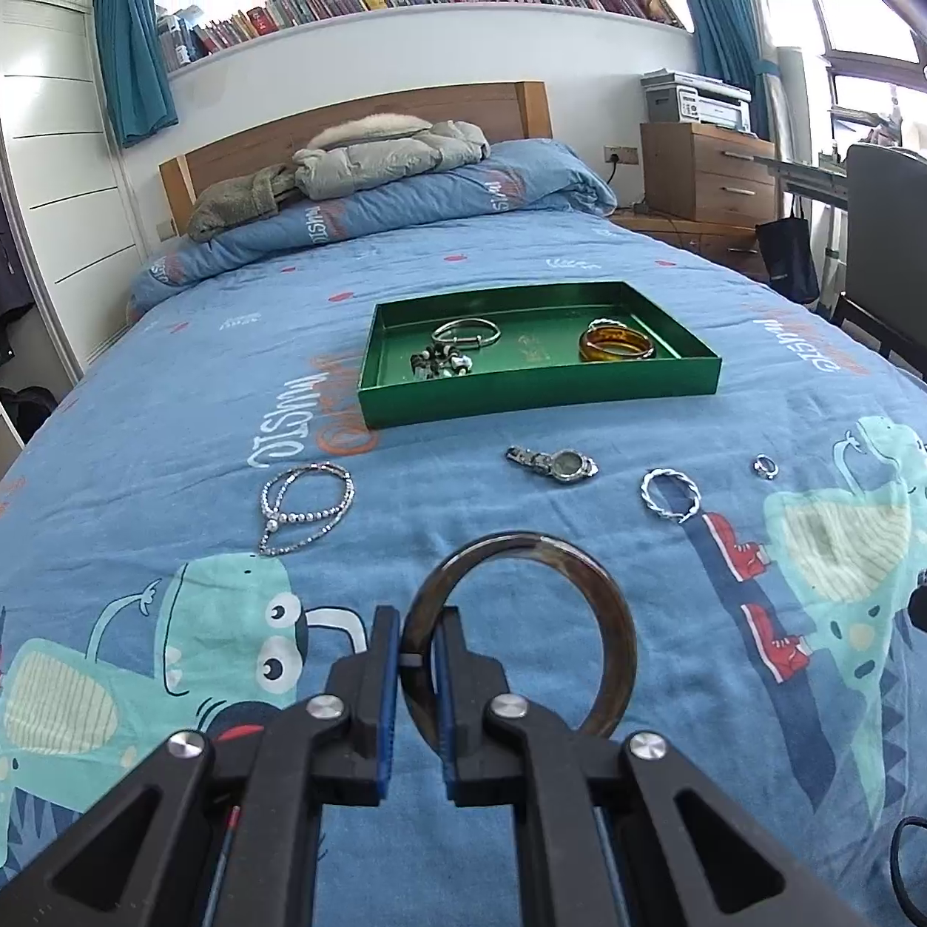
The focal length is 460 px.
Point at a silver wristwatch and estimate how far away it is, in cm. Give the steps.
Position in the image: (570, 465)
Edge pixels: (518, 463), (598, 467)
Size in pixels = √((598 − 518)² + (467 − 463)²) = 80 px
True size ≈ 5.2 cm
Depth = focal length × true size ÷ size in pixels = 460 × 5.2 ÷ 80 = 29.9 cm
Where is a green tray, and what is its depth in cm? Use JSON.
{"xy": [499, 385], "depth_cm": 32.3}
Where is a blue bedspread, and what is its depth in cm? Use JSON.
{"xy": [118, 586], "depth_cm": 27.7}
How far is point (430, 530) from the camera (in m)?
0.266
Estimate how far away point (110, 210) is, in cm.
125.0
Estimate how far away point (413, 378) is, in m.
0.399
